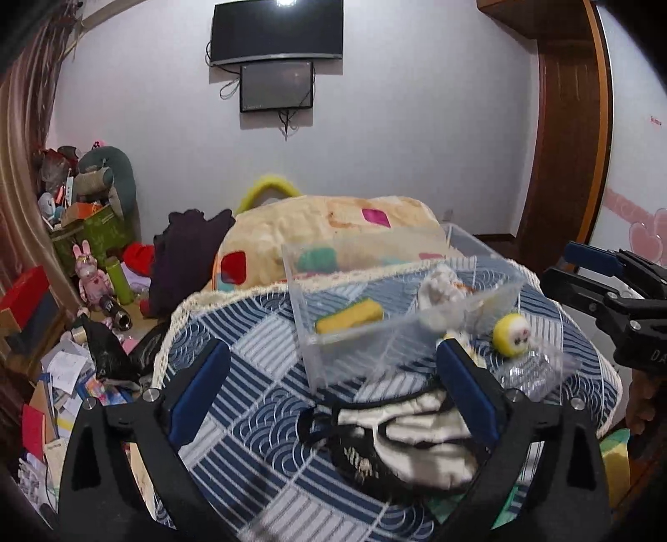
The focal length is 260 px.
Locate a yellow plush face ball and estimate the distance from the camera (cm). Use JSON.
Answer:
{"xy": [511, 334], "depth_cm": 21.4}

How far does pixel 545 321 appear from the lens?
250mm

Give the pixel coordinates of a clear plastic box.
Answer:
(317,359)

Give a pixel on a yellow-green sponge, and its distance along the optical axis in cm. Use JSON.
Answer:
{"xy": [349, 316], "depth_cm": 24.8}

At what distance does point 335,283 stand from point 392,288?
8.1cm

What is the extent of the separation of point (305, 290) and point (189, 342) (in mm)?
170

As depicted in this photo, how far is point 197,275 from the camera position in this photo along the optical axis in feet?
2.019

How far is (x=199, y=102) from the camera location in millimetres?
1075

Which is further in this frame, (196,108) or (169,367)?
(196,108)

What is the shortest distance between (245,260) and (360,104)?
1221mm

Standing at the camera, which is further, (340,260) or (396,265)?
(396,265)

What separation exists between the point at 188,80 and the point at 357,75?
0.989m

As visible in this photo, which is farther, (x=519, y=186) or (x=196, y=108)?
(x=519, y=186)

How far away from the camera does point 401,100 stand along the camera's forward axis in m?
1.303

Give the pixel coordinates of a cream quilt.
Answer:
[334, 234]

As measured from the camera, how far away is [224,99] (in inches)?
43.62

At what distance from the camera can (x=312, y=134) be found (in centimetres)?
133.7

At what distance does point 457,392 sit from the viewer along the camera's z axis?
8.5 centimetres

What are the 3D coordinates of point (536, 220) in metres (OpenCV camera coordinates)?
(1.767, -0.428, 1.692)

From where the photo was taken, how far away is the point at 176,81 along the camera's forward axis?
0.958 m

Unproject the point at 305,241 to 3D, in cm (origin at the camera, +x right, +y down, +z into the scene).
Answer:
(-7.5, -7.5, 67.4)
